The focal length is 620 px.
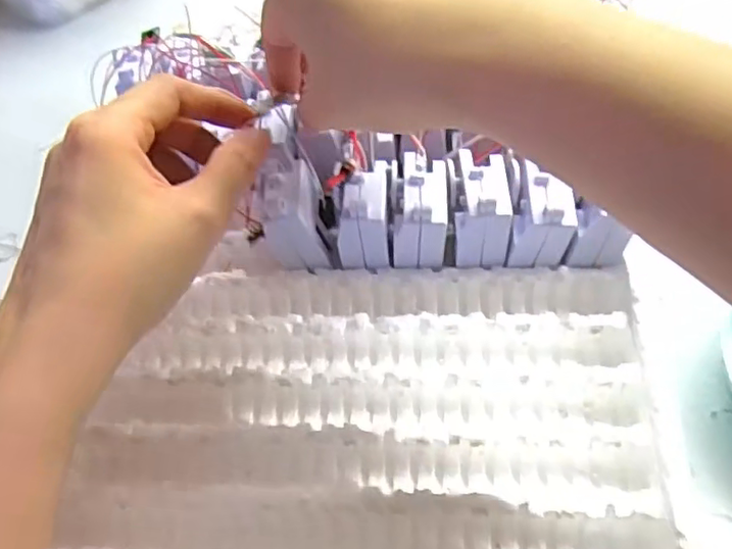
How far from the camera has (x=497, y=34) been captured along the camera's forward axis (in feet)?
0.57

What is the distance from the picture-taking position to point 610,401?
0.860 ft

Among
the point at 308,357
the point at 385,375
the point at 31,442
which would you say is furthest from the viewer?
the point at 308,357

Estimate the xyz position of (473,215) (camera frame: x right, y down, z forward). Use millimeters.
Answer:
(46, -25, 265)

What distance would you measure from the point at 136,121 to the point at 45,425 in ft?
0.38

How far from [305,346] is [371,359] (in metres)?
0.03

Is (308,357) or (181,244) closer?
(181,244)

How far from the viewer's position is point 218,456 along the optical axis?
0.27 meters

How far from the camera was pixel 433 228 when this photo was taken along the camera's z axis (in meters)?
0.27

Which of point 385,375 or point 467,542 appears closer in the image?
point 467,542

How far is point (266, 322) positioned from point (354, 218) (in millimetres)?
64

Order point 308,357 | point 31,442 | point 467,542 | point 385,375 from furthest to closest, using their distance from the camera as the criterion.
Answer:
point 308,357 → point 385,375 → point 467,542 → point 31,442

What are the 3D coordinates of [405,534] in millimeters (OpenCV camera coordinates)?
(16, 104, 249)

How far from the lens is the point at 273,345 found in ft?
0.97

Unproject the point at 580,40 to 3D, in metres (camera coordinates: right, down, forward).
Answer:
(0.055, -0.060, 0.161)

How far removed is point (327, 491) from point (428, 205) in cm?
12.5

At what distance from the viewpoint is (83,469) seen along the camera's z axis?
10.76 inches

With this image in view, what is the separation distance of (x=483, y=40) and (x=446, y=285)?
5.47 inches

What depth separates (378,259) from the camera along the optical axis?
0.963ft

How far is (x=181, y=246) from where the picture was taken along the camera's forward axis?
230 mm

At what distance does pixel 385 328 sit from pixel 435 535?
0.290 ft

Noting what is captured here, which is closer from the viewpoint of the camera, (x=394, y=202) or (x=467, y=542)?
(x=467, y=542)

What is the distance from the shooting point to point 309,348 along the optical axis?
11.63 inches
